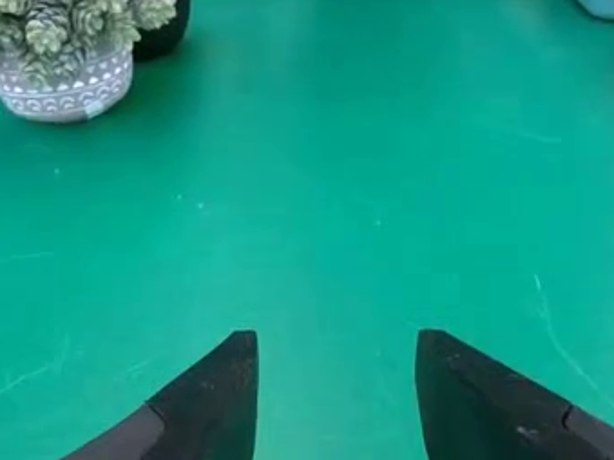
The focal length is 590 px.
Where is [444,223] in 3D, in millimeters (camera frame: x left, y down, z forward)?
(-67, -3, 295)

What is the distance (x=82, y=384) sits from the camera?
21.5 cm

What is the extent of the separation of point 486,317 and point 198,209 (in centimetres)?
15.3

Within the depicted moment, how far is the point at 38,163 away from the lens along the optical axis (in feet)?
1.142

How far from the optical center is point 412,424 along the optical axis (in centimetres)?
20.2

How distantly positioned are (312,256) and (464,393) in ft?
0.638

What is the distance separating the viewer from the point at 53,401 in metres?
0.209

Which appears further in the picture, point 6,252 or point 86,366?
point 6,252

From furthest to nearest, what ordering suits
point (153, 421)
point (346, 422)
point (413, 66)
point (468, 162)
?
point (413, 66)
point (468, 162)
point (346, 422)
point (153, 421)

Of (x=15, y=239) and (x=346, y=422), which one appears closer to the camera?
(x=346, y=422)

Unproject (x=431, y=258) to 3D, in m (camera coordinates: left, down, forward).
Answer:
(-0.056, 0.013, 0.273)

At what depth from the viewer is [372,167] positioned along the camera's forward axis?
33.8 centimetres

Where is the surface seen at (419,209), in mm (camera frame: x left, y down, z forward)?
(-56, -10, 306)

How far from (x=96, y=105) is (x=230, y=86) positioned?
0.099m

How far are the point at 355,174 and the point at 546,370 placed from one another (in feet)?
0.497

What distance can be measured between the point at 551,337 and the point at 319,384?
0.307 ft

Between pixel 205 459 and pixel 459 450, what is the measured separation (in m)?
0.040

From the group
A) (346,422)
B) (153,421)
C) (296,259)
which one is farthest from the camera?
(296,259)

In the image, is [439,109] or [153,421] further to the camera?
[439,109]

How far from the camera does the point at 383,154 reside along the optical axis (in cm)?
34.9

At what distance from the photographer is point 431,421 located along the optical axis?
0.095 metres

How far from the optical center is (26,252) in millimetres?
280

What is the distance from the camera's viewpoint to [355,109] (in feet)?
1.307
